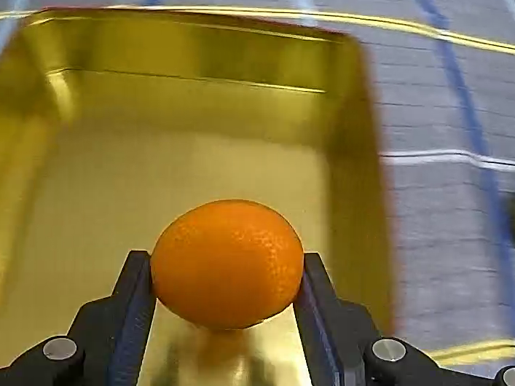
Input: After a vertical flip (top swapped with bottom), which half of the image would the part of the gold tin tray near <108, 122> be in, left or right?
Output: Left
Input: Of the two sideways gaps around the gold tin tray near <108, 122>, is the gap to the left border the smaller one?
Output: Yes
